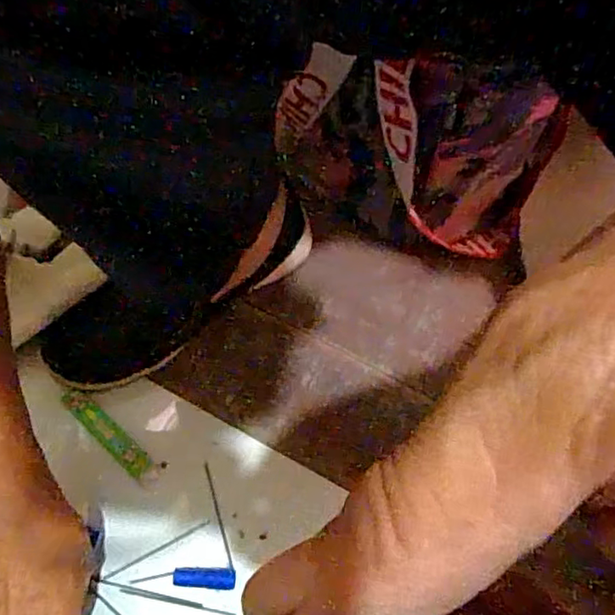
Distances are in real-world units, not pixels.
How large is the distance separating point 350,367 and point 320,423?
62mm

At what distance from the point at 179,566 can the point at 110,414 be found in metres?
0.139

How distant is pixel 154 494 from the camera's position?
1.530 feet

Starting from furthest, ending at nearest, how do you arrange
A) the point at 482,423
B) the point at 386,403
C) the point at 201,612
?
the point at 386,403 > the point at 201,612 > the point at 482,423

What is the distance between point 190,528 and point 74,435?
123 millimetres

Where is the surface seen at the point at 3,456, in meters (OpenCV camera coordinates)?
(-0.173, 0.085, 0.326)

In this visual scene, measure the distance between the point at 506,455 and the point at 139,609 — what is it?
434 millimetres

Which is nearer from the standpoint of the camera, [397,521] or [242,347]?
[397,521]

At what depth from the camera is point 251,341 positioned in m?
0.542

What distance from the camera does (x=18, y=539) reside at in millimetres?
337

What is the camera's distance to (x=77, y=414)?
48.3 cm

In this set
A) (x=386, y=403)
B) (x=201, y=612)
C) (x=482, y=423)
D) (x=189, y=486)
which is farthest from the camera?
(x=386, y=403)

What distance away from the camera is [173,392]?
50.8cm

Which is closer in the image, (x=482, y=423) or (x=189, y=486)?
(x=482, y=423)

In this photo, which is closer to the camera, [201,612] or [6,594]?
[6,594]

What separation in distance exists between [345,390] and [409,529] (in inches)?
18.15

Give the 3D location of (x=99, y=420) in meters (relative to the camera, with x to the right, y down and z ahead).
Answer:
(-0.174, 0.095, 0.487)

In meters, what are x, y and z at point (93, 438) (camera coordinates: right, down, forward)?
(-0.177, 0.109, 0.479)

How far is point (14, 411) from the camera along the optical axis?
1.094 ft

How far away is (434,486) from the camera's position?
74 mm

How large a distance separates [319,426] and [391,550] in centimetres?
44.3

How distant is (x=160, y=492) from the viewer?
468mm

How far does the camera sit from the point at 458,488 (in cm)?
7.3
